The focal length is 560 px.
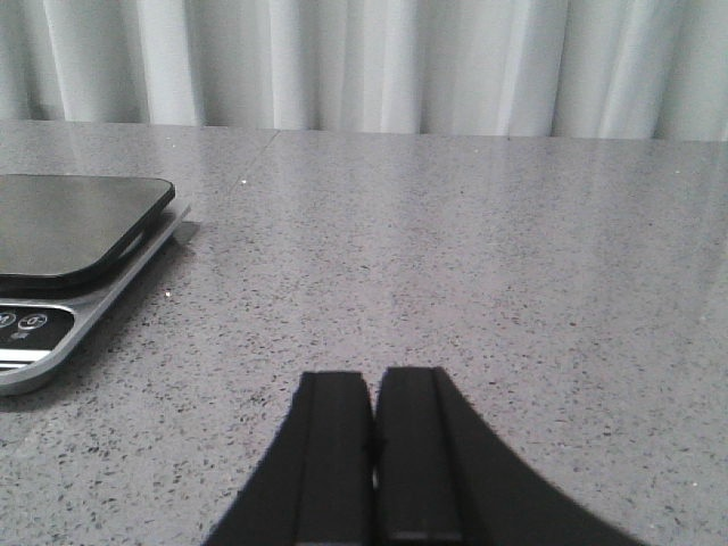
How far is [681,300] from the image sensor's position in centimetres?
32.3

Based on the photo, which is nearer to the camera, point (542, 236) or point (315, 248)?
point (315, 248)

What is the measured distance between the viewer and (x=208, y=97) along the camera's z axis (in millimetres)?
685

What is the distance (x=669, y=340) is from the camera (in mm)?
287

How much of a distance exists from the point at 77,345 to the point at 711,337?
31.7 centimetres

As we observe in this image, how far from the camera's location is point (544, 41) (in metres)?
0.632

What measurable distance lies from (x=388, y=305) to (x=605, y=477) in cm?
13.9

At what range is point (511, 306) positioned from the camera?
1.032 feet

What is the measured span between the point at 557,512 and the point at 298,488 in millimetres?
32

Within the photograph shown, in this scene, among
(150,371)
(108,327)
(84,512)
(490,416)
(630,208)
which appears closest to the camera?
(84,512)

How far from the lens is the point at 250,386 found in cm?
24.9

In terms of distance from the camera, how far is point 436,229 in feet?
1.348

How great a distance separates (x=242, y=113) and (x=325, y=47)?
13.2 cm

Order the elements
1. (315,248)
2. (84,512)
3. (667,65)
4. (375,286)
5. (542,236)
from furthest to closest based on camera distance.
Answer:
1. (667,65)
2. (542,236)
3. (315,248)
4. (375,286)
5. (84,512)

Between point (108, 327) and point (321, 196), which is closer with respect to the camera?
point (108, 327)

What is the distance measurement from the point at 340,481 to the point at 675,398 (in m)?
0.224

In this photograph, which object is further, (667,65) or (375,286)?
(667,65)

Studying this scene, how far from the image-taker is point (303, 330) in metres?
0.288

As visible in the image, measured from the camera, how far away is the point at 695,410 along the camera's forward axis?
24.1 centimetres

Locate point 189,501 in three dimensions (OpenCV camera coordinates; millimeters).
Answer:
(-59, 83, 194)

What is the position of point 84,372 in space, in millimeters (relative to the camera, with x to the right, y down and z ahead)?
(-125, 51, 255)

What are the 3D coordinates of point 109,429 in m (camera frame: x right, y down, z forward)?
(-0.099, 0.067, 0.224)

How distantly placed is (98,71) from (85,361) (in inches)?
20.91
